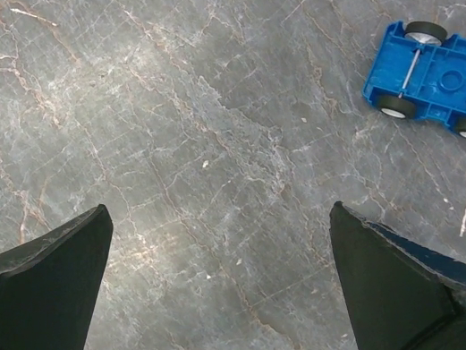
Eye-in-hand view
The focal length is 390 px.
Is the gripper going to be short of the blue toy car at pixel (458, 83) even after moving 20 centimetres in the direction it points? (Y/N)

N.

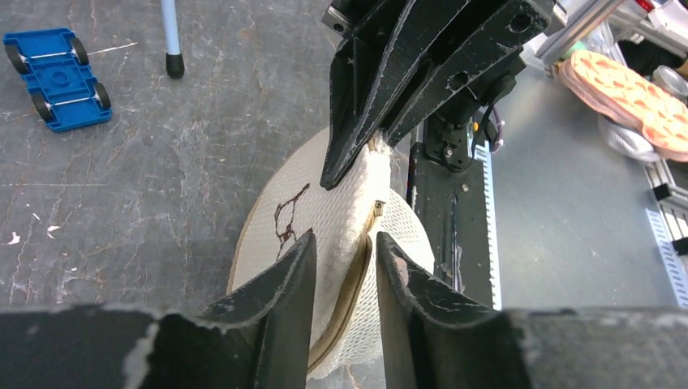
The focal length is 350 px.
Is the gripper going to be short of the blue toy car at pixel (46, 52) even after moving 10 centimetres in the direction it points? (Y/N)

Y.

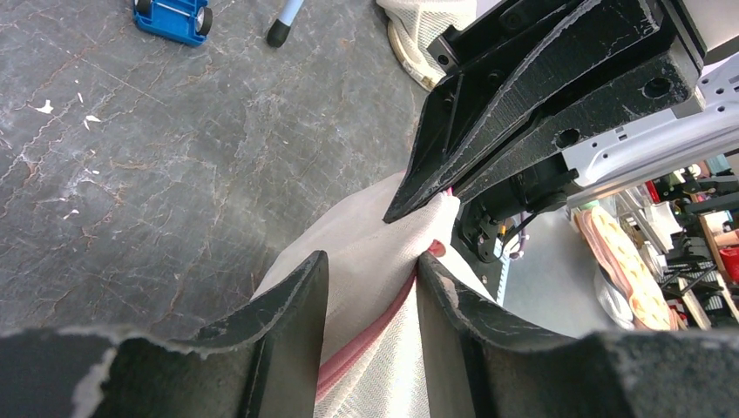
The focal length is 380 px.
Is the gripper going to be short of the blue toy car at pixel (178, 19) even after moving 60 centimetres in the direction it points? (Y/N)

N.

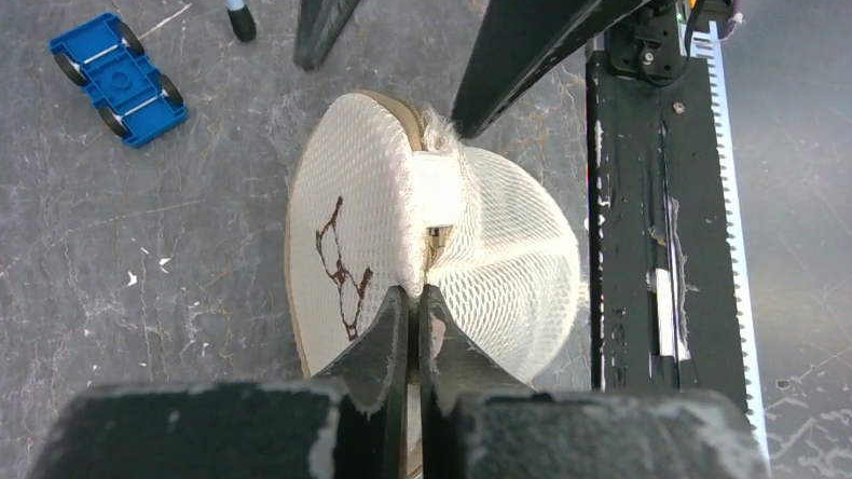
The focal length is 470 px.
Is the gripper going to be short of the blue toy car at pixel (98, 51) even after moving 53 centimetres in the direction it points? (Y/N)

N.

